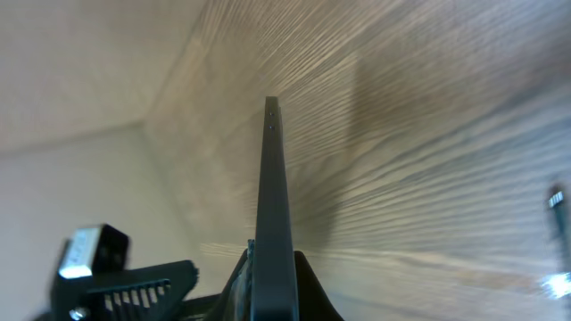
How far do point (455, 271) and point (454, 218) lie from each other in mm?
56

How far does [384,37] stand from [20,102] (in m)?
0.555

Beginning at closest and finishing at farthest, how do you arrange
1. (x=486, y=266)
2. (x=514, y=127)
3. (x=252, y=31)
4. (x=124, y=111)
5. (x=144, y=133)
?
(x=514, y=127)
(x=486, y=266)
(x=252, y=31)
(x=124, y=111)
(x=144, y=133)

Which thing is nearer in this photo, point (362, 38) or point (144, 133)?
point (362, 38)

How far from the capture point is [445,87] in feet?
0.709

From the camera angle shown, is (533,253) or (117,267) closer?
(533,253)

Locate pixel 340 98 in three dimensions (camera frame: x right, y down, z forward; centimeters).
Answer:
(5.8, -6.1, 29.0)

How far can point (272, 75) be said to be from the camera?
351 mm

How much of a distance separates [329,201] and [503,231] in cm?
17.5

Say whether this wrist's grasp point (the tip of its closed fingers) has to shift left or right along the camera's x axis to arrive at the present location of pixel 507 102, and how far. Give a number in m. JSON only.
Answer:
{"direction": "right", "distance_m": 0.151}

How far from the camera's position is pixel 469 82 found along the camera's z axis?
0.204 m

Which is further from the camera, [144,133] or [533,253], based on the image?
[144,133]

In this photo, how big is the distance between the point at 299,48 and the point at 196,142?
1.128 feet

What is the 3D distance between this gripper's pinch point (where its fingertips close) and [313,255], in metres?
0.348

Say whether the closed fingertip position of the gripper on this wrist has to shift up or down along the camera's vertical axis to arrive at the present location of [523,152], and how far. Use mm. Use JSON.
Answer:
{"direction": "up", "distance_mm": 39}

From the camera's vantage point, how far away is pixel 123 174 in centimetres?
81.9

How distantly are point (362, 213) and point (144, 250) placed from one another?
2.345 ft

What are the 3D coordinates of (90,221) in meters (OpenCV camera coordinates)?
(-0.512, 0.167, 0.766)

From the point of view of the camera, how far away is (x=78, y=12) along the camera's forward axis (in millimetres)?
327

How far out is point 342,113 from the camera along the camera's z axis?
0.295 meters

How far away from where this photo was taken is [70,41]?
0.369 m

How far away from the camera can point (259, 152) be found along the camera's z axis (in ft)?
1.413

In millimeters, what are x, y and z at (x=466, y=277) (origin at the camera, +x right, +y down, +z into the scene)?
(165, 107, 258)

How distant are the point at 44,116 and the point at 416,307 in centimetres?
68.4

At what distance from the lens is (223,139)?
0.498m

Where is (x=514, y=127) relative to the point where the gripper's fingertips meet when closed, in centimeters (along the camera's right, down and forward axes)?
(15.7, -5.6, 9.9)

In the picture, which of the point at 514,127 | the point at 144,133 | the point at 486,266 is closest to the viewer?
the point at 514,127
